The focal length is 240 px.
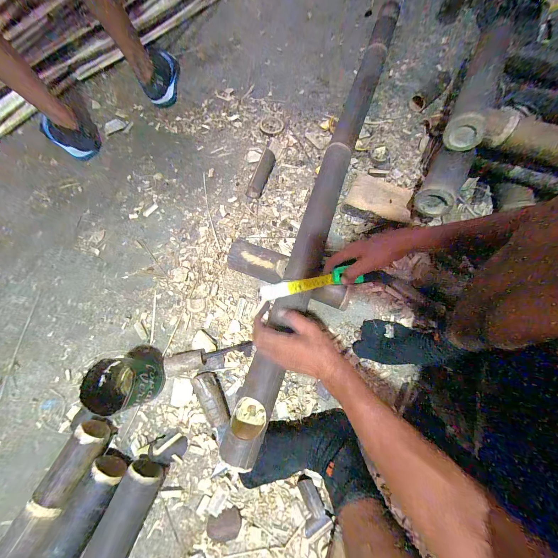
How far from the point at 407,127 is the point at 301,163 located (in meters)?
0.341

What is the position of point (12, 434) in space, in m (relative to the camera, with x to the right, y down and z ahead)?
(-0.574, 0.335, 0.520)

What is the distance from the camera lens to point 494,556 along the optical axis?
0.202 meters

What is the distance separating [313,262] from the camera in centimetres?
61.9

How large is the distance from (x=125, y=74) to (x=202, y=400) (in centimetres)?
101.6

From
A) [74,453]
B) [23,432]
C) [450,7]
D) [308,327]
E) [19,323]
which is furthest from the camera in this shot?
[450,7]

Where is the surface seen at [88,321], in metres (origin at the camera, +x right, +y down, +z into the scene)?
(-0.463, 0.102, 0.588)

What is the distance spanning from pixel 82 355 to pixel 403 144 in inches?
40.01

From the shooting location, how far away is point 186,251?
2.097ft

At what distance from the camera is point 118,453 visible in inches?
19.86

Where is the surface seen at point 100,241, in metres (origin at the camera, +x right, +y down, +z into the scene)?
(-0.482, -0.101, 0.652)

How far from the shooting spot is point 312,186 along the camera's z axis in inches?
27.10

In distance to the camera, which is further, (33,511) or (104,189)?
(104,189)

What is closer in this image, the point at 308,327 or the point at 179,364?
the point at 308,327

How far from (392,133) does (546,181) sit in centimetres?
38.2

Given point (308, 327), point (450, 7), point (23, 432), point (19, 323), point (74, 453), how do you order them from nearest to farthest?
point (308, 327), point (74, 453), point (23, 432), point (19, 323), point (450, 7)

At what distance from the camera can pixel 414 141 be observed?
71.5cm

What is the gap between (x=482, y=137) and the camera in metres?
0.510

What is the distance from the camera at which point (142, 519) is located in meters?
0.477

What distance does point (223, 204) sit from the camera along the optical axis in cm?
68.3

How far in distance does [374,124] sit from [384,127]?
0.112 feet

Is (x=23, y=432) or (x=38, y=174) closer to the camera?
(x=23, y=432)

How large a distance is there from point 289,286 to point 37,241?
0.706 m
